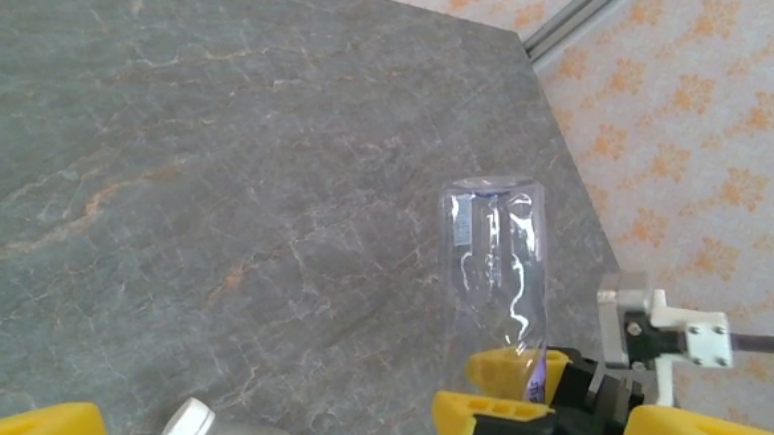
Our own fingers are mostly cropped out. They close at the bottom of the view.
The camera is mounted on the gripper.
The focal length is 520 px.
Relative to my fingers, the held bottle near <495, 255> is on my right.
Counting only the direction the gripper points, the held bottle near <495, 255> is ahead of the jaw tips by 17.5 cm.
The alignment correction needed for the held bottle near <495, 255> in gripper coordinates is 6.9 cm to the right and 5.7 cm down.
